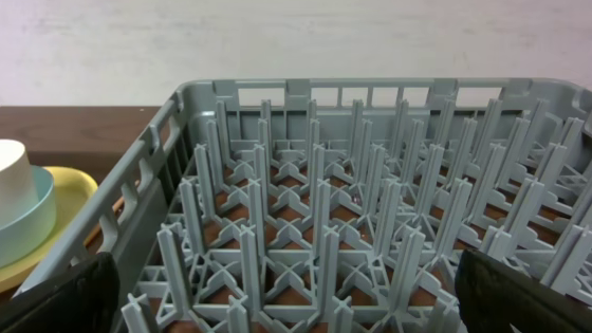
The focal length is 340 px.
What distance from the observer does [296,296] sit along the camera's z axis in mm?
273

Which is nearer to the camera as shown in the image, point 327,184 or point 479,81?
point 327,184

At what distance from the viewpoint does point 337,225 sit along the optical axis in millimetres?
332

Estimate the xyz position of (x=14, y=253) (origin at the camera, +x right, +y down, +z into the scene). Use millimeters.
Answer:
(-247, 76, 290)

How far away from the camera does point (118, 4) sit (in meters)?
0.514

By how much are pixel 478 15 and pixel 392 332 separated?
480 millimetres

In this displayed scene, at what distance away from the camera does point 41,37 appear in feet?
1.782

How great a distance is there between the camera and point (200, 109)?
439 millimetres

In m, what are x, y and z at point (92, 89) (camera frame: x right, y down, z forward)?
(-0.365, -0.138, 0.592)

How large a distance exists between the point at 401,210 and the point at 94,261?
314 millimetres

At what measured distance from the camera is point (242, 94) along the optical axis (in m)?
0.590

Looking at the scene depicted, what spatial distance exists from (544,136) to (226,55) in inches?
18.57

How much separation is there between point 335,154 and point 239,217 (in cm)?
16.1

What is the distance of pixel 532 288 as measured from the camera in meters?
0.073

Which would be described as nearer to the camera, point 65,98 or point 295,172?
point 295,172

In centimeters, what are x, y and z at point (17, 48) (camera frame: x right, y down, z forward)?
(-47.7, -20.3, 55.4)

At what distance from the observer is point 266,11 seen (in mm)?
517

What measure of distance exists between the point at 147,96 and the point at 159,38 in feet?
0.359

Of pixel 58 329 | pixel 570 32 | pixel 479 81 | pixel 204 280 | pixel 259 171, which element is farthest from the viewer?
pixel 570 32

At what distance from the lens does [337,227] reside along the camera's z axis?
1.067ft

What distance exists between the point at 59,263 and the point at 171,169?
18.7cm

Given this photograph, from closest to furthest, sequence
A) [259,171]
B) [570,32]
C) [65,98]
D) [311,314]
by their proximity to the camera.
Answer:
[311,314], [259,171], [570,32], [65,98]

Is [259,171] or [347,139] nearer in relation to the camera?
[259,171]
